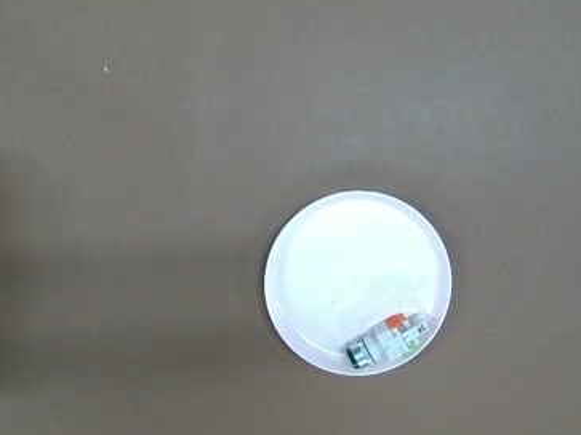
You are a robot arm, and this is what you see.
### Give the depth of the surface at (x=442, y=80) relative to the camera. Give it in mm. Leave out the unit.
607

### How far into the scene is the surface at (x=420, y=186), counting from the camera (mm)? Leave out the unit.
615

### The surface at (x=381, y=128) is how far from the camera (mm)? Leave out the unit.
612

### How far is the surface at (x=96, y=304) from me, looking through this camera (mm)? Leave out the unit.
632

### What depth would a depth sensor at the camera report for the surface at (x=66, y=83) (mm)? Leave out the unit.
617

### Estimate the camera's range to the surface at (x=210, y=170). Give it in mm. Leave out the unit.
620

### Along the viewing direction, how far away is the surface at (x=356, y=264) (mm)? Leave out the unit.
621

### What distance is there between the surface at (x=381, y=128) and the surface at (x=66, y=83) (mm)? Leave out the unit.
311

